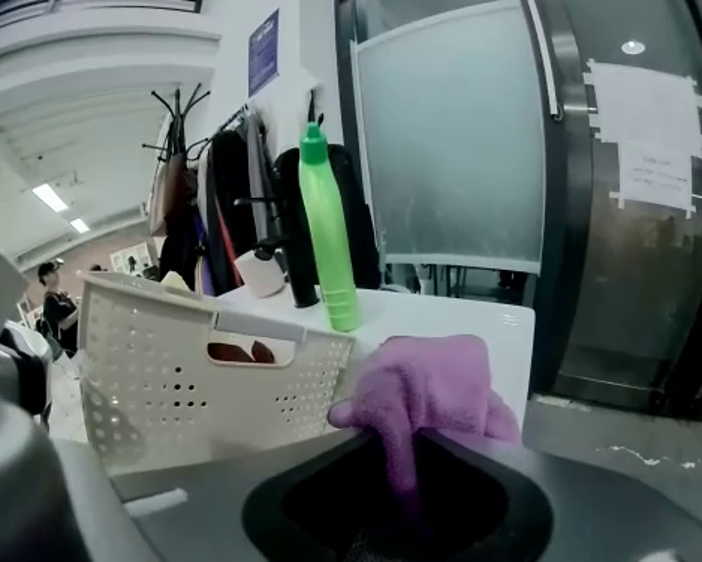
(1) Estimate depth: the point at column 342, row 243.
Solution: 25.3 centimeters.
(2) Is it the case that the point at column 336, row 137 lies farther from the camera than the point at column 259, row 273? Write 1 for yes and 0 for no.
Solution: 1
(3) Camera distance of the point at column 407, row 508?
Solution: 7.8 centimeters.
